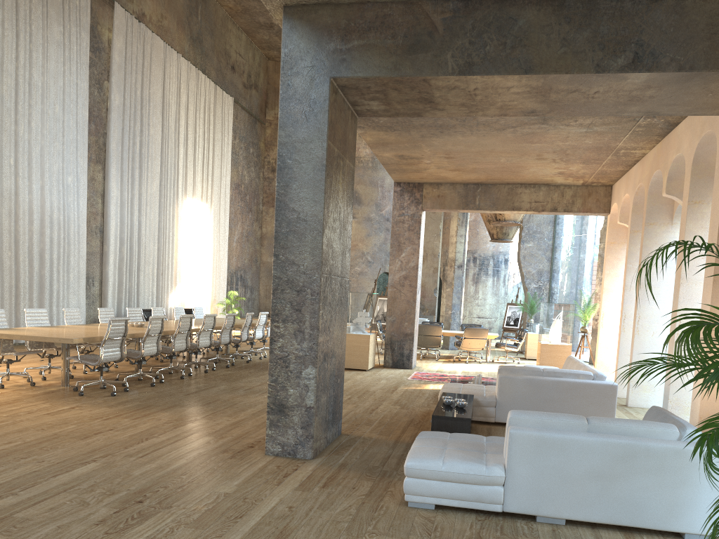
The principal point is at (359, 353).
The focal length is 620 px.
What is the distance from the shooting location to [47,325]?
945cm

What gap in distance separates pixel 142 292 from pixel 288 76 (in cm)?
1410

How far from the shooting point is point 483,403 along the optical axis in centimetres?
739

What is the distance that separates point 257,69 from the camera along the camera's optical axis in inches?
1015

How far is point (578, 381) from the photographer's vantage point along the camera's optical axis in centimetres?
719

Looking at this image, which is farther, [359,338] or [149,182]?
[149,182]

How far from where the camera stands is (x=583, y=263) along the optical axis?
85.3 ft

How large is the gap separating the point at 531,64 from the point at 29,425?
18.6ft

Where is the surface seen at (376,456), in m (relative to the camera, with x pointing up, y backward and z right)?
(-0.95, -5.67, 0.16)

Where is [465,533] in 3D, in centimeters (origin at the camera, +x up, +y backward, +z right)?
(-114, -390, 67)

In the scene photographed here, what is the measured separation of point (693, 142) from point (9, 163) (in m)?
12.5

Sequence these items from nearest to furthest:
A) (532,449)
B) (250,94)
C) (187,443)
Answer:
(532,449), (187,443), (250,94)

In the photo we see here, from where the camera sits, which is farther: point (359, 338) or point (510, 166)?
point (359, 338)

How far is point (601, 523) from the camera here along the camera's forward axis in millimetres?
4201

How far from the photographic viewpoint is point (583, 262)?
26056 mm

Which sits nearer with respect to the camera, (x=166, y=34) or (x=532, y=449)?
(x=532, y=449)

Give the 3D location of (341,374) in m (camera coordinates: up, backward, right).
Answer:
(-0.22, -6.35, -0.18)

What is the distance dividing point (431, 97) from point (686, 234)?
379 centimetres

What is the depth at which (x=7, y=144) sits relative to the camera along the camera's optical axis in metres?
12.7

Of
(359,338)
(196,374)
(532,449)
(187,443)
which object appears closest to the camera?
(532,449)

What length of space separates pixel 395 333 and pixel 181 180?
424 inches

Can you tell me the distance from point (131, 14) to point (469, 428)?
1630 cm

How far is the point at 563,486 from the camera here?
4.10 meters
